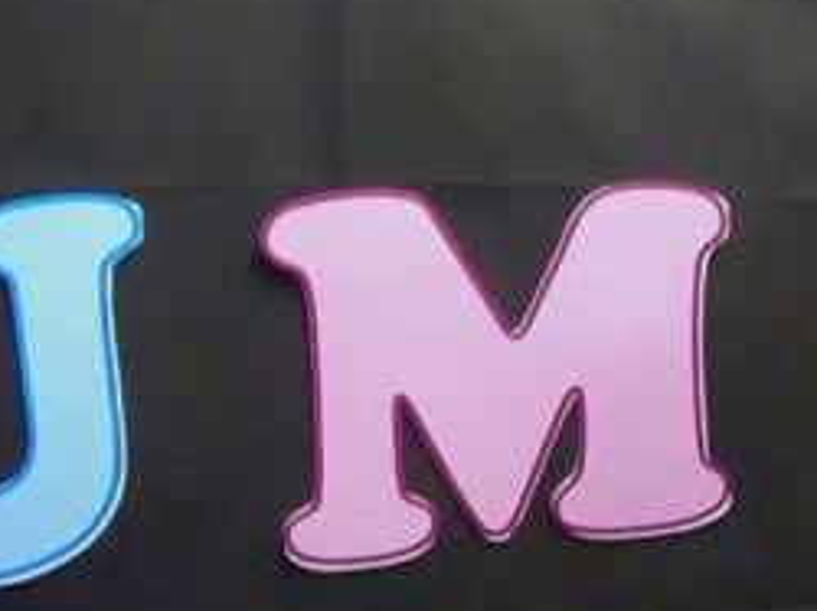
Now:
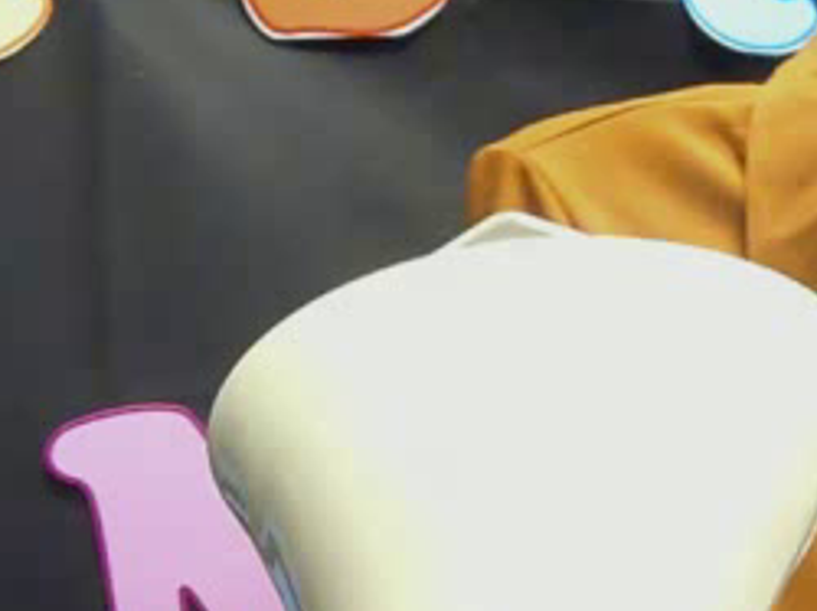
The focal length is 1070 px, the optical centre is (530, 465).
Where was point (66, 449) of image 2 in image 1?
[285, 231]
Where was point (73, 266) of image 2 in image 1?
[310, 46]
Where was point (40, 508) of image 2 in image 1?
[246, 297]
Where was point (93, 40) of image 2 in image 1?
out of view
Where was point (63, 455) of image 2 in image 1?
[280, 238]
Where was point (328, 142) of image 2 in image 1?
out of view
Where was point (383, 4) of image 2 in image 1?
out of view
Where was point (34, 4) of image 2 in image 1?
out of view
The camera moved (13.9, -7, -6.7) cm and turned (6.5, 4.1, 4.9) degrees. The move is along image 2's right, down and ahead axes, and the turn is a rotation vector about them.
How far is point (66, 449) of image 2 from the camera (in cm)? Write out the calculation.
Match in image 1: (285, 231)
Lens distortion: too large to triangulate
Depth by eye ≈ 84.7 cm
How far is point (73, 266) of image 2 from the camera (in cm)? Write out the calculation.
Match in image 1: (310, 46)
Lens distortion: too large to triangulate
Depth by eye ≈ 84.6 cm
